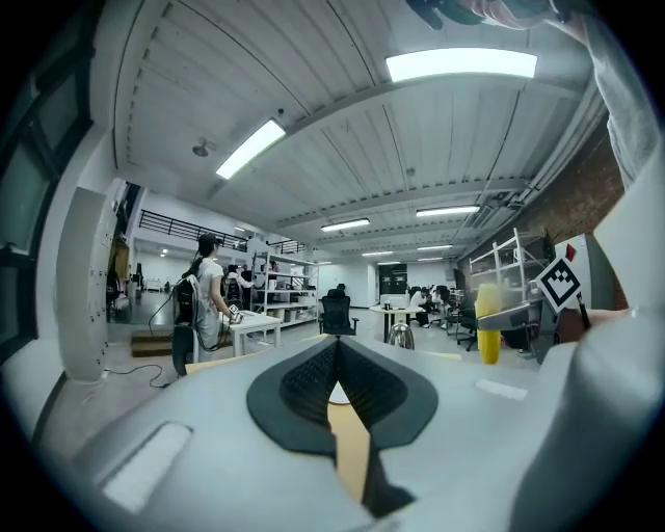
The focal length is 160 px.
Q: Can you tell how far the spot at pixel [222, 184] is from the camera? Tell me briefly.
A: 210 centimeters, roughly.
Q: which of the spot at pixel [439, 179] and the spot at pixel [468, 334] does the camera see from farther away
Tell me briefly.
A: The spot at pixel [468, 334], by depth.
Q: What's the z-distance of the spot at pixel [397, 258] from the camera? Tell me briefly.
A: Somewhere near 497 centimeters.
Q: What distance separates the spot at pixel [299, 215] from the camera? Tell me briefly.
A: The depth is 361 centimeters.
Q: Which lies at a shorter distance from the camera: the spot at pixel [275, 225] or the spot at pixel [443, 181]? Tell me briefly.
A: It's the spot at pixel [443, 181].
